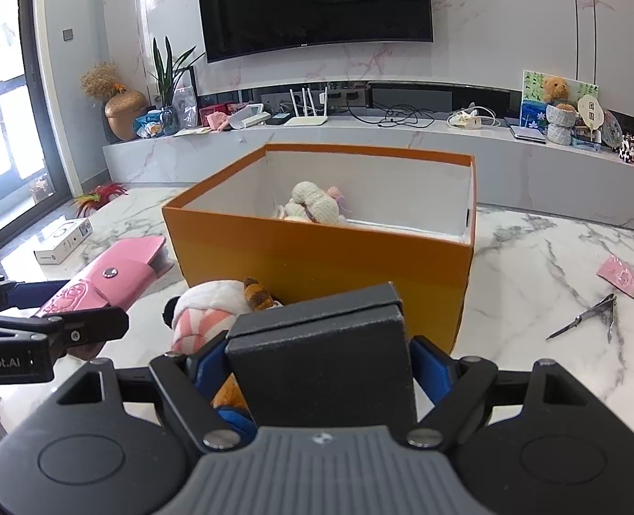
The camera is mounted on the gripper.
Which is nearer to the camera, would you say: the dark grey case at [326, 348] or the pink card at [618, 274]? The dark grey case, I think.
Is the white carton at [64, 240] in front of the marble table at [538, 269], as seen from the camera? no
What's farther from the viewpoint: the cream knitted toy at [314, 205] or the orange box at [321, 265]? The cream knitted toy is further.
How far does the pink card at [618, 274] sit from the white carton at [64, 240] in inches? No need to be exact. That's roughly 32 in.
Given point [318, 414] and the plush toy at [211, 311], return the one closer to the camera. The nearer one is point [318, 414].
